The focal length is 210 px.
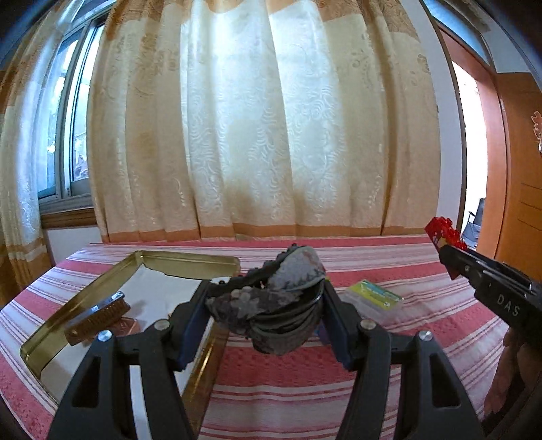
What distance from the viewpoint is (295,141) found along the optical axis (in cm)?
46.8

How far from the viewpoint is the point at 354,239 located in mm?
525

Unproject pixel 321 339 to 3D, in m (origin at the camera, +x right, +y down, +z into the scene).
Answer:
(0.065, 0.125, 0.209)

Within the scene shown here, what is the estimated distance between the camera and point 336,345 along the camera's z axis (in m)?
0.076

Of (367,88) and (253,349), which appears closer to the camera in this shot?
(253,349)

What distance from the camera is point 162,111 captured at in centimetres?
39.2

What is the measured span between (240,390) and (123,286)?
251mm

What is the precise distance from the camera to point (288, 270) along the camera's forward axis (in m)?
0.108

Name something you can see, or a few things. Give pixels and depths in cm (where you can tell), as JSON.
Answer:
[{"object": "yellow-green label", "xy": [373, 296], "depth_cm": 24.3}, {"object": "gold tin box", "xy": [81, 305]}, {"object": "wooden brush", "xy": [98, 318], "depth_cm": 16.2}]

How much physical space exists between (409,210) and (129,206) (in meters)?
0.818

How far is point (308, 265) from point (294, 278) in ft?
0.041

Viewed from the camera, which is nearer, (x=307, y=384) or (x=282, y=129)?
(x=307, y=384)

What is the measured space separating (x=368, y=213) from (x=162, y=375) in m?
0.587

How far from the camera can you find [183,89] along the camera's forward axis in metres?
0.385

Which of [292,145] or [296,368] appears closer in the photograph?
[296,368]

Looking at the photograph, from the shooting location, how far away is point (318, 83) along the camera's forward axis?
1.289 feet

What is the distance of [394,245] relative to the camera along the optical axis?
474 mm

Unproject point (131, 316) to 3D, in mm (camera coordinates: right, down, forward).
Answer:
(-181, 115, 221)
